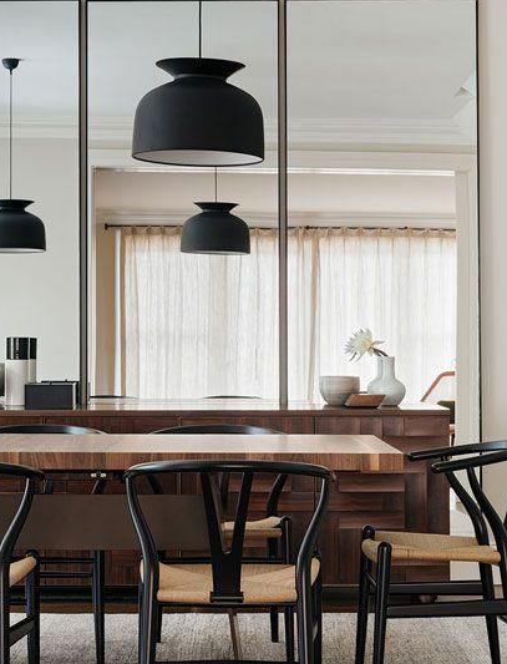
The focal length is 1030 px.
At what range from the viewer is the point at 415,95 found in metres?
4.72

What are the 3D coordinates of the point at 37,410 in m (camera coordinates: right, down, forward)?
(-0.92, 0.34, 4.39)

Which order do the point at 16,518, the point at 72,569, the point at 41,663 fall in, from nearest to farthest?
1. the point at 16,518
2. the point at 41,663
3. the point at 72,569

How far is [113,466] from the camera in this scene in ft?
9.46

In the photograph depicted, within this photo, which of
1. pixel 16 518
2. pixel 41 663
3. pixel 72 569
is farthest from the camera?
pixel 72 569

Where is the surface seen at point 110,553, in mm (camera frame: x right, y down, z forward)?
(-602, 932, 4312)

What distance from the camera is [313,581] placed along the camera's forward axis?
2.80 m

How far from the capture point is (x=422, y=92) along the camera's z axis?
15.5ft

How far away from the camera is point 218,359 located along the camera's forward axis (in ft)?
15.3

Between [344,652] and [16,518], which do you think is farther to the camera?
[344,652]

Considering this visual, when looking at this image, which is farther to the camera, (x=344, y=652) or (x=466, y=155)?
(x=466, y=155)

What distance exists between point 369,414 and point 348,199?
101cm

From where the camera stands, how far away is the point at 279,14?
478 centimetres

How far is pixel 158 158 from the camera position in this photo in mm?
3232

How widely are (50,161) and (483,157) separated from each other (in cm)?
198

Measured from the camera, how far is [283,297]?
4.72m

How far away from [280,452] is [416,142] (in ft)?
7.46

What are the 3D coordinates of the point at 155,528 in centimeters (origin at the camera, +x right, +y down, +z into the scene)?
(-29, 57, 298)

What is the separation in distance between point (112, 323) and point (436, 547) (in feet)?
6.73

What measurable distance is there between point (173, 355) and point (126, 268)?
0.45m

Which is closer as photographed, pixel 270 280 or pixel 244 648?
pixel 244 648

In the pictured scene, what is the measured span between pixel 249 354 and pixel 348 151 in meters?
1.02

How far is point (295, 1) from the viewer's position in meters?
4.78
